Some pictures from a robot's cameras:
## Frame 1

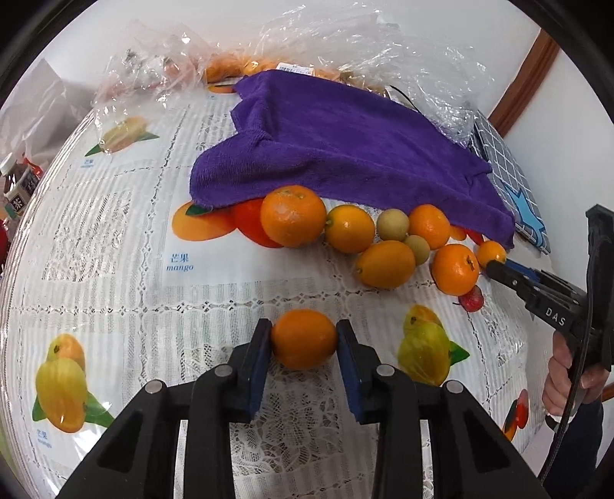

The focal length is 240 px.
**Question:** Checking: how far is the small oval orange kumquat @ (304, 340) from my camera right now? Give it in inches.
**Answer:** 4.1

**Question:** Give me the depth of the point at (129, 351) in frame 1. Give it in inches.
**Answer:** 3.8

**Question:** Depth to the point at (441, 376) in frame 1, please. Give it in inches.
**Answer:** 5.3

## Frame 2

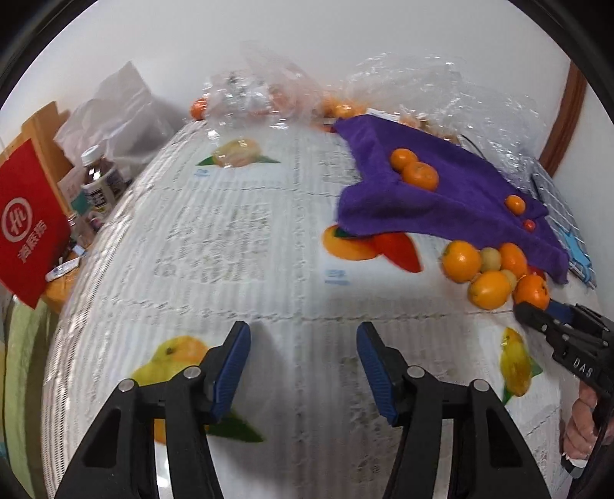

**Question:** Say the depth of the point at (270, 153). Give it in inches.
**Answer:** 9.6

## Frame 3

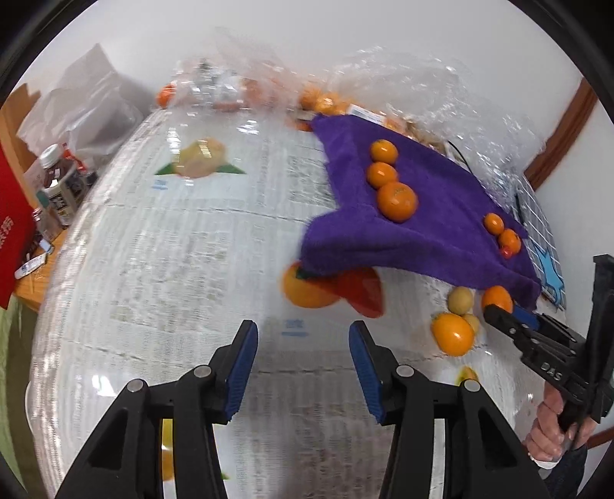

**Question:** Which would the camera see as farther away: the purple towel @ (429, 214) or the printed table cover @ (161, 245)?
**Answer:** purple towel

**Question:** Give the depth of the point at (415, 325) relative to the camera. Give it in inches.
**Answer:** 6.8

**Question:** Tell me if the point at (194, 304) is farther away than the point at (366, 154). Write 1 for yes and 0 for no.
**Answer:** 0

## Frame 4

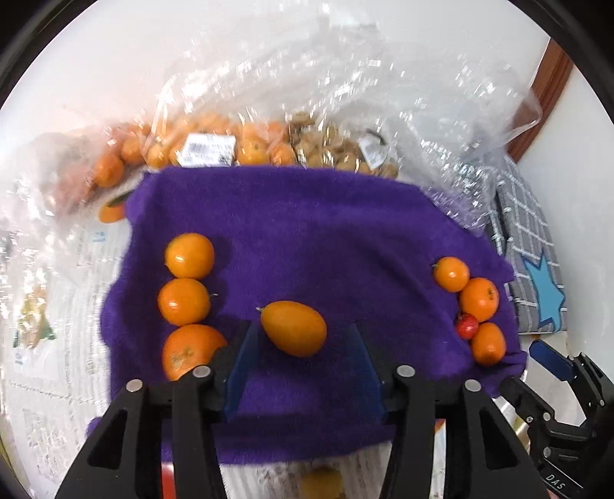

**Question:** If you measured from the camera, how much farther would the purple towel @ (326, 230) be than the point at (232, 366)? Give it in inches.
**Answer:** 4.9

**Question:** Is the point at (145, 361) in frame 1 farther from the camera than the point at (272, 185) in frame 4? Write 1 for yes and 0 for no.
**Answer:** 0

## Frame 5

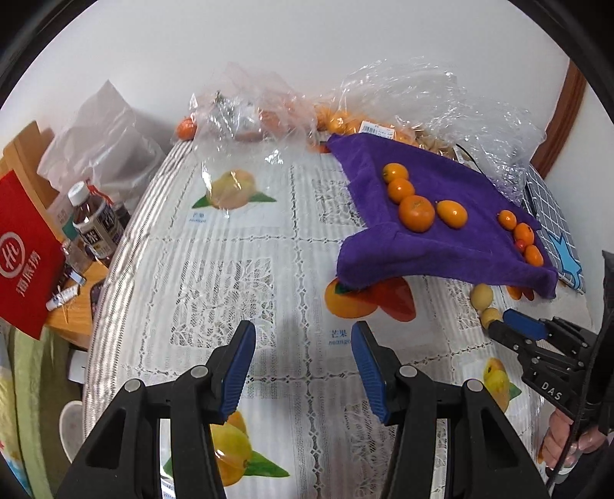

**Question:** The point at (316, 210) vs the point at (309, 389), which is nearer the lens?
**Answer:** point at (309, 389)

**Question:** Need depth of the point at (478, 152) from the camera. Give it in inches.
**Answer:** 12.1

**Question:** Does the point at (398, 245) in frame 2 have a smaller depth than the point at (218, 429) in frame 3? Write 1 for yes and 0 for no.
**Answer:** 0

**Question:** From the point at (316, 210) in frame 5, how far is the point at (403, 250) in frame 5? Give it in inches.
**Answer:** 3.9

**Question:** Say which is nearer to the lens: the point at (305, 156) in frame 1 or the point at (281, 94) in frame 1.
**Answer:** point at (305, 156) in frame 1

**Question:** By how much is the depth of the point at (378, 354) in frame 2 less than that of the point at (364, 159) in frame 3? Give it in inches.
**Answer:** 6.9

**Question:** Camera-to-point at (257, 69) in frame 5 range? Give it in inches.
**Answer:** 12.3

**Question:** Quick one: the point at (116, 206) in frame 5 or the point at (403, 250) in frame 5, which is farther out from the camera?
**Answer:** point at (116, 206) in frame 5

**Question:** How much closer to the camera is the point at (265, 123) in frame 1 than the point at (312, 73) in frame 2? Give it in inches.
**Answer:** 6.7

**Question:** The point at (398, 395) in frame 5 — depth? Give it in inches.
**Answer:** 2.7

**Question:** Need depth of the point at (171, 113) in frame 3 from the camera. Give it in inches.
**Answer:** 6.6

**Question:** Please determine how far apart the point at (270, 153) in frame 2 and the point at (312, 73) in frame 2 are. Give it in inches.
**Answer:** 10.5

